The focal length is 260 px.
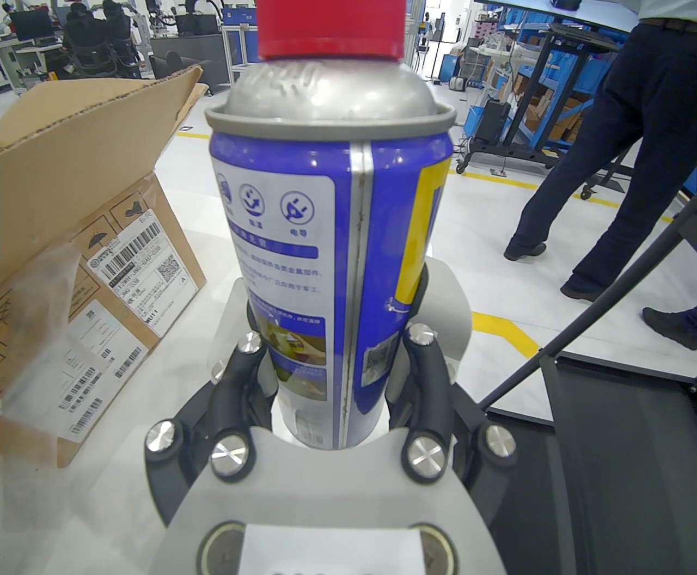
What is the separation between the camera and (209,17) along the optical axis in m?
2.967

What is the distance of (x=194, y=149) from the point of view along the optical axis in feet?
7.336

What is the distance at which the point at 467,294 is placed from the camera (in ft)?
3.684

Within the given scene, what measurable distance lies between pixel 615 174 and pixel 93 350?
347.6 centimetres

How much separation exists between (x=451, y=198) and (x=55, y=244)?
190.2 cm

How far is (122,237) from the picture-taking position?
220mm

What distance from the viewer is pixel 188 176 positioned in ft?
6.223

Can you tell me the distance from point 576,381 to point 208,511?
0.655 metres

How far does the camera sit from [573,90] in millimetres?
1869

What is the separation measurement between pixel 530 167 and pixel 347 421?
2825mm

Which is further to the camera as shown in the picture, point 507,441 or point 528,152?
point 528,152

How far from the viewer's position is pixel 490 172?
2.035 m

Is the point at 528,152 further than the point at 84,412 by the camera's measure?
Yes

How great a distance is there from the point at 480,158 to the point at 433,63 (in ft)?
11.841

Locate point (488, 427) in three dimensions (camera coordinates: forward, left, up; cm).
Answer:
(6.9, -4.2, -4.2)

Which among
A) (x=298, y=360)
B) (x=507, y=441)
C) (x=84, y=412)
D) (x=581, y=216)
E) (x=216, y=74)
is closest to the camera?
(x=507, y=441)

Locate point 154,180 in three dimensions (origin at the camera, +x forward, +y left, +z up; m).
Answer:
(0.236, 0.172, 0.089)

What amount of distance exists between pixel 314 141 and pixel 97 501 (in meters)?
0.326

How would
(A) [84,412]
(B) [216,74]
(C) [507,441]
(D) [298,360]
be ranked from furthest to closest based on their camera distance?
1. (B) [216,74]
2. (A) [84,412]
3. (D) [298,360]
4. (C) [507,441]

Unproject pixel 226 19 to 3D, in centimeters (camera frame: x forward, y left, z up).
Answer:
(257.2, 119.4, 274.1)

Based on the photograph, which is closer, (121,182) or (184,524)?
(184,524)

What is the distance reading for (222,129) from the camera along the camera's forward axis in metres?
0.056

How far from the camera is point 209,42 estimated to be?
3.068 m
